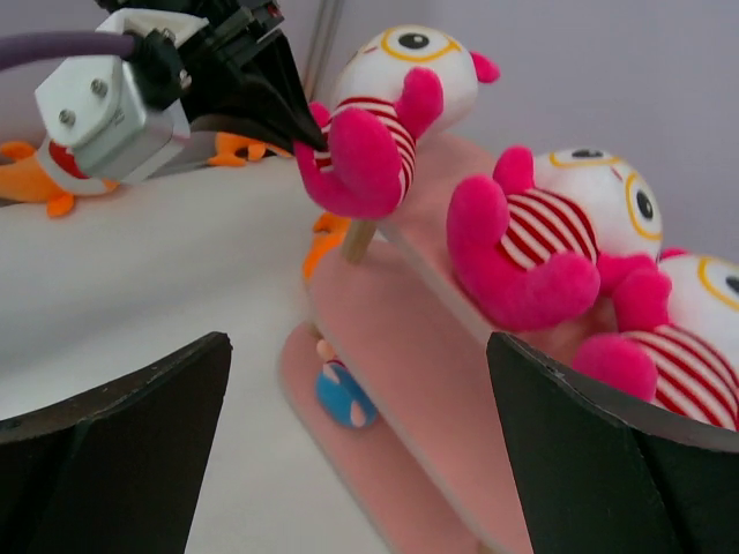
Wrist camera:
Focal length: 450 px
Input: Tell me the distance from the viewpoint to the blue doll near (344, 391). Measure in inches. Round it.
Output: Roughly 21 in from the viewpoint.
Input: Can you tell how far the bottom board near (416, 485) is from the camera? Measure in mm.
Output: 564 mm from the camera.
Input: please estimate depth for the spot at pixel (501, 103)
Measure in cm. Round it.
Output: 64 cm or so.
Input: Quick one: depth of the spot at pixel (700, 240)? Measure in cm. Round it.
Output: The depth is 51 cm.
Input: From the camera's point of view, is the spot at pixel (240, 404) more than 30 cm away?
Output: Yep.
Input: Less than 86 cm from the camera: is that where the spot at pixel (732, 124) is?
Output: Yep.
